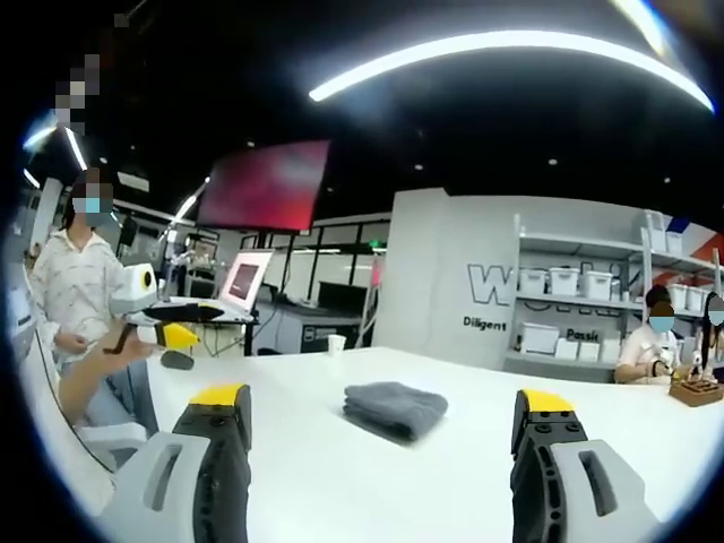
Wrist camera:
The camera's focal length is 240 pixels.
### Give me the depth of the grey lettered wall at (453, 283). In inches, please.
115.1 in

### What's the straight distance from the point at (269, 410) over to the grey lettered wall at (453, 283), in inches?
110.0 in

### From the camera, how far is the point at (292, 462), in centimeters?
26.0 cm

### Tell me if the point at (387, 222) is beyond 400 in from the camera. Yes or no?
No

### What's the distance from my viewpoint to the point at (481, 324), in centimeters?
265.4 cm

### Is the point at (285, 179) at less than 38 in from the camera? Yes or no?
Yes

